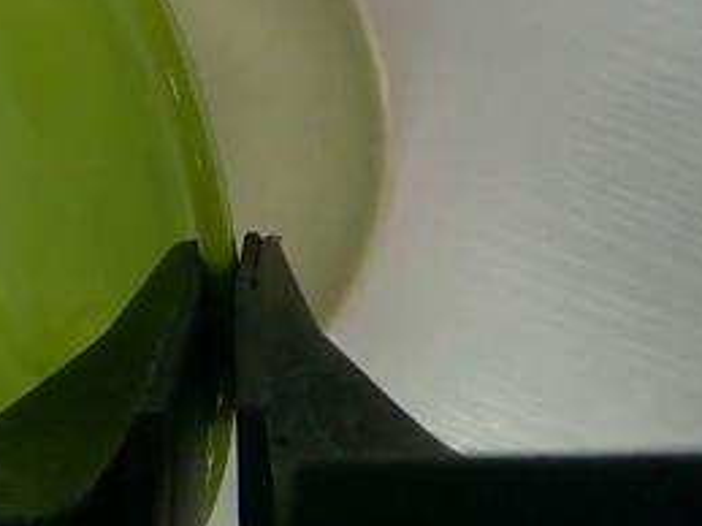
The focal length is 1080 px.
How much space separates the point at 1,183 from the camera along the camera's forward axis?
190 millimetres

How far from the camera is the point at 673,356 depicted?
26.1cm

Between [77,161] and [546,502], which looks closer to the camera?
[546,502]

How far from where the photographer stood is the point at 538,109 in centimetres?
25.2

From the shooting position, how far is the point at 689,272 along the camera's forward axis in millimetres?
255

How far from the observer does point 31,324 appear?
0.197 meters

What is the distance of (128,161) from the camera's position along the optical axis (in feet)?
0.556

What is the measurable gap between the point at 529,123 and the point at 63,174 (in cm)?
11.8

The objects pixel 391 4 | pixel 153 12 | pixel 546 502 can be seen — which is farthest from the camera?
pixel 391 4

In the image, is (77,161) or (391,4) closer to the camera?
(77,161)

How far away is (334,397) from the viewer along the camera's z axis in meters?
0.091

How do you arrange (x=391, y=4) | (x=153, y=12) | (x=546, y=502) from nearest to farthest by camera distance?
(x=546, y=502)
(x=153, y=12)
(x=391, y=4)

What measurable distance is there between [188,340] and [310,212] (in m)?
0.135

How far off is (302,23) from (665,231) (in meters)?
0.097

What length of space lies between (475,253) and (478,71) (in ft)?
0.143

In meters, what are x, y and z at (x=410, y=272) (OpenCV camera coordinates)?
(0.014, 0.002, 0.265)

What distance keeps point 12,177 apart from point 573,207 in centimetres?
13.1

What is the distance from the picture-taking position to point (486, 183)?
25.8 centimetres

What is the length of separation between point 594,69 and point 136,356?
6.90 inches

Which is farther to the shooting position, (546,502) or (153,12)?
(153,12)

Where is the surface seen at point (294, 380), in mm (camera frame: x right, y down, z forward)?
(-5, 10, 94)

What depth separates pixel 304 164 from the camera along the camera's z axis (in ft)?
0.785

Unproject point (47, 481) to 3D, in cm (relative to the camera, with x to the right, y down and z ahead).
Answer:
(-2.0, 1.4, 7.1)
